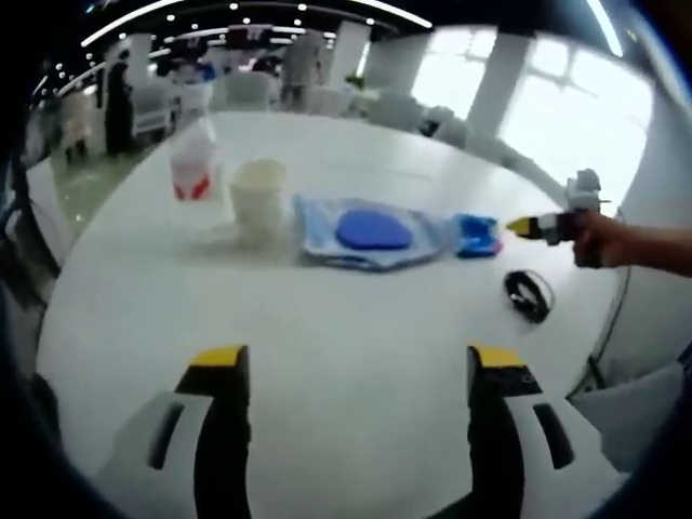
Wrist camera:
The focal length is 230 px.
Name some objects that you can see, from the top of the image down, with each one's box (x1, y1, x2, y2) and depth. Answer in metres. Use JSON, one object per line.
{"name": "white chair", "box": [225, 71, 278, 111], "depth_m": 1.579}
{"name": "white chair", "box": [308, 86, 354, 118], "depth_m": 2.392}
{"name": "white chair", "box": [369, 92, 424, 133], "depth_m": 1.868}
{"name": "clear plastic bottle", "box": [169, 115, 218, 201], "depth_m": 0.156}
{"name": "white chair", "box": [432, 117, 468, 149], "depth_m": 1.807}
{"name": "beige cup", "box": [229, 159, 285, 245], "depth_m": 0.202}
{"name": "blue wet wipes pack", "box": [294, 196, 445, 271], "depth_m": 0.291}
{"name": "blue wet wipes pack", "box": [450, 213, 502, 258], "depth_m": 0.367}

